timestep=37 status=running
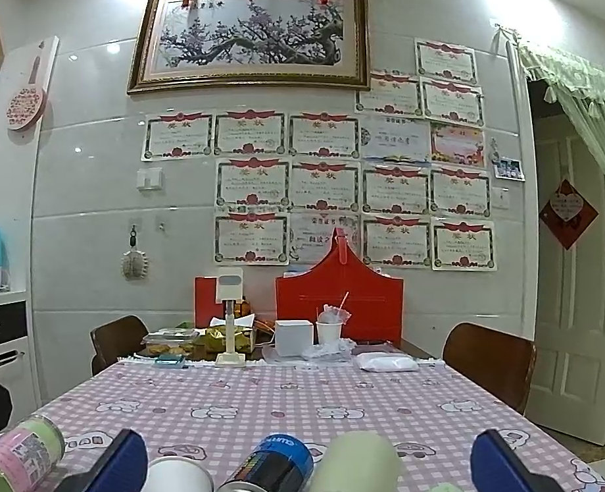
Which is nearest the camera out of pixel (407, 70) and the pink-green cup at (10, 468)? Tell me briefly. Closer: the pink-green cup at (10, 468)
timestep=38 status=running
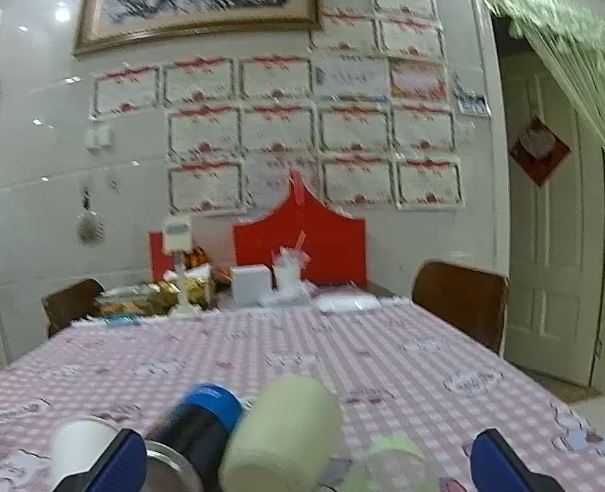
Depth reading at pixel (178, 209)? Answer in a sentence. It's roughly 1.41 m from the lens.
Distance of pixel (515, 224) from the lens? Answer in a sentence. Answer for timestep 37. I'd say 1.53 m.
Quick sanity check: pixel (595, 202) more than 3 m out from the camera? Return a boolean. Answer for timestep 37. False
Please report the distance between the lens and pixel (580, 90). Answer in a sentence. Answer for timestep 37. Its depth is about 1.55 m.
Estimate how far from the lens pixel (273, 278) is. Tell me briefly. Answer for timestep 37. About 1.49 m from the camera.
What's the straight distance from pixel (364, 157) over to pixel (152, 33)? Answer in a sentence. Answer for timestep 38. I'd say 0.95 m.
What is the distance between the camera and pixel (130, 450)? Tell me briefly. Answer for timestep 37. About 0.09 m.
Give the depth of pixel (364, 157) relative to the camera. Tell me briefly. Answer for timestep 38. Roughly 1.46 m.
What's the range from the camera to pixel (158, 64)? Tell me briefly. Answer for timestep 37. 1.51 m.
